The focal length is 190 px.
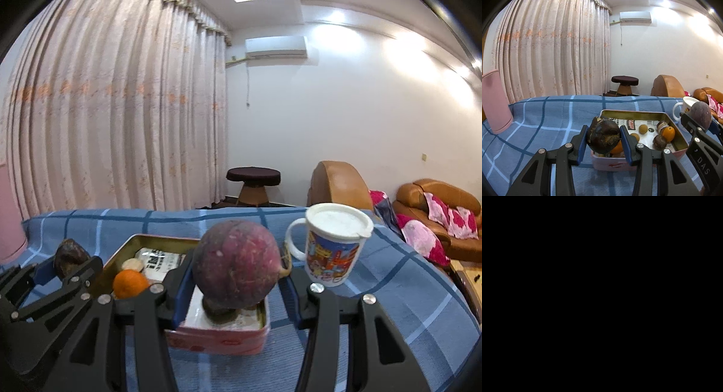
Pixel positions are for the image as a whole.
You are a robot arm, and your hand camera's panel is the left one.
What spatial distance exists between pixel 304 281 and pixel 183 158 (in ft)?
6.021

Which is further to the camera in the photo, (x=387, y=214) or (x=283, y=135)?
(x=283, y=135)

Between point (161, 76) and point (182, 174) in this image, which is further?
point (182, 174)

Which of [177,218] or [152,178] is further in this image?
[152,178]

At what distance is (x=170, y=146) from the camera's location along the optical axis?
5.080 feet

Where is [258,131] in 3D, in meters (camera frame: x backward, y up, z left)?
(-2.313, 0.999, -0.317)

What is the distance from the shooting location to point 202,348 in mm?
134

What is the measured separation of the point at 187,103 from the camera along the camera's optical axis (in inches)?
63.89

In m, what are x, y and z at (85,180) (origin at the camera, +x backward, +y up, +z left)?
(-0.877, 0.163, 0.943)

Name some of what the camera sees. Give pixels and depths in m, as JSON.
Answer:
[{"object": "round purple-red fruit", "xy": [236, 266], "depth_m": 0.080}, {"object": "oranges", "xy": [131, 284], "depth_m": 0.173}, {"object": "tin", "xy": [121, 256], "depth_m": 0.221}]

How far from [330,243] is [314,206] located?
0.242 ft

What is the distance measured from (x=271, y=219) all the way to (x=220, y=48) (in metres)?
2.592

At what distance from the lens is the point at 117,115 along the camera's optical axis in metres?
0.978

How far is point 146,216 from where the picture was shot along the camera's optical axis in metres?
0.312

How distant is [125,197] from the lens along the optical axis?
1.210 m

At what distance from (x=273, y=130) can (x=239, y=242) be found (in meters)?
2.431

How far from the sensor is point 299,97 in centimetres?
193.5

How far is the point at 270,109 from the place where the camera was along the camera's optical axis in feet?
7.038
